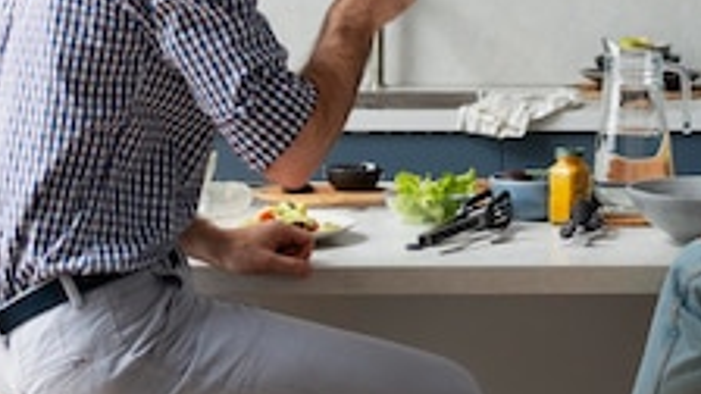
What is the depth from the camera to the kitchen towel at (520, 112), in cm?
455.1
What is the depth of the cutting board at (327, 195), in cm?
331.1
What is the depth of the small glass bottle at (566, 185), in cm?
310.0
